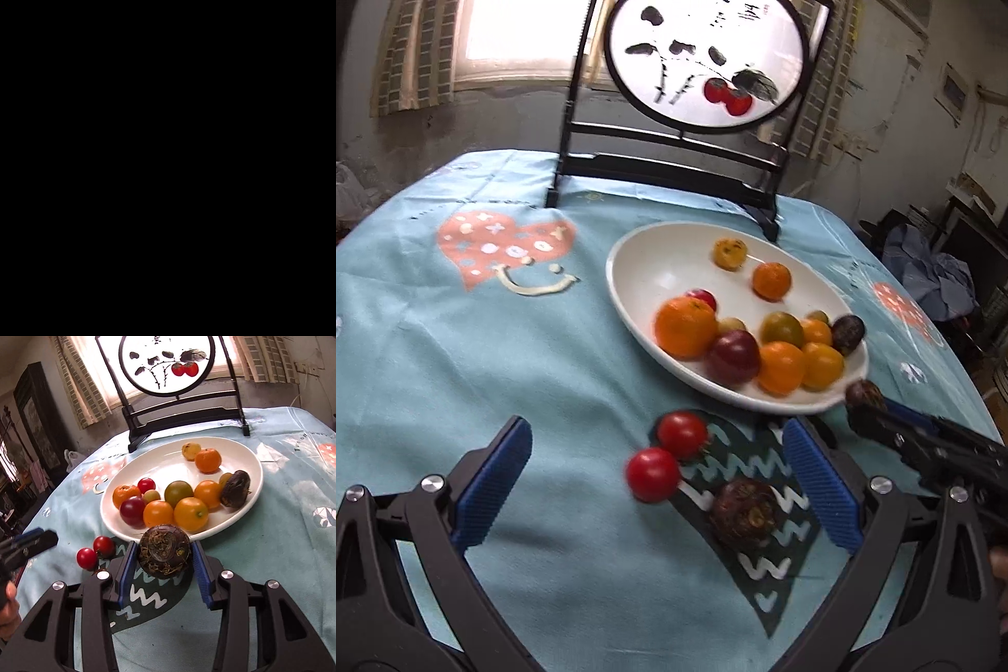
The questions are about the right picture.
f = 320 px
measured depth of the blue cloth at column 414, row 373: 6.4 inches
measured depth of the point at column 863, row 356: 10.1 inches
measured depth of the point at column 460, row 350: 7.4 inches
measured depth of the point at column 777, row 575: 5.6 inches
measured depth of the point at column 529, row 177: 17.3 inches
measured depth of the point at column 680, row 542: 5.8 inches
